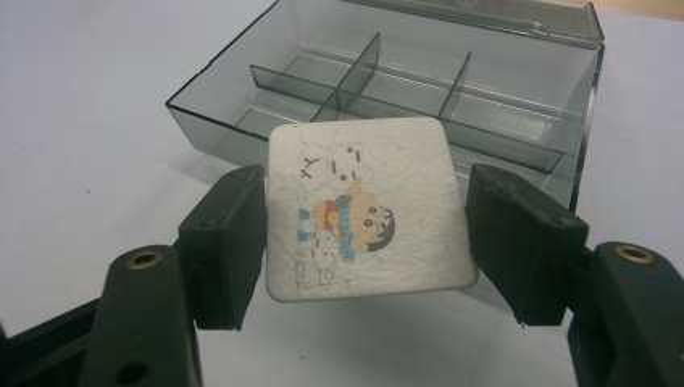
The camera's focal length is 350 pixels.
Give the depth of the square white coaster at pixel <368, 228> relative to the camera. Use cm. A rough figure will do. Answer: Approximately 9 centimetres.
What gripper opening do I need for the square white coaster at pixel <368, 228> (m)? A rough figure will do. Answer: Approximately 0.05 metres.
